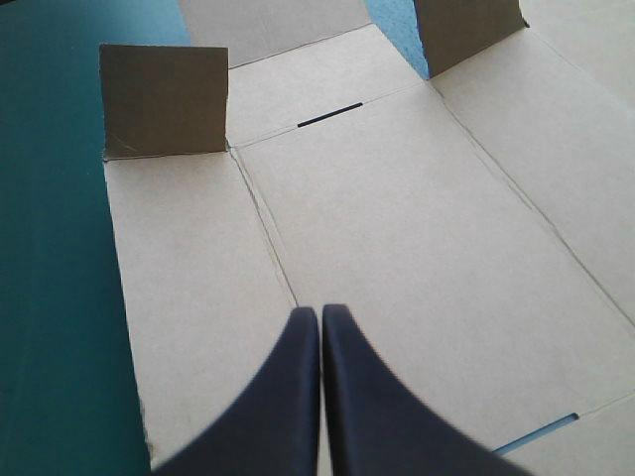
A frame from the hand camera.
Estimate the camera's range to the point at (449,130). Answer in mm. A rough figure will do.

approximately 391 mm

What's the camera's distance to the point at (206,232) (mm)? A rough figure will do.

approximately 355 mm

How far away does the point at (587,294) sit from the point where this was shot (mm)? A rough figure will do.

approximately 299 mm

Is the point at (536,407) nearer to the camera than the point at (156,319), or the other way round?

the point at (536,407)

What's the distance to the point at (618,302) from the camera position (mm)? A rough figure will do.

approximately 294 mm

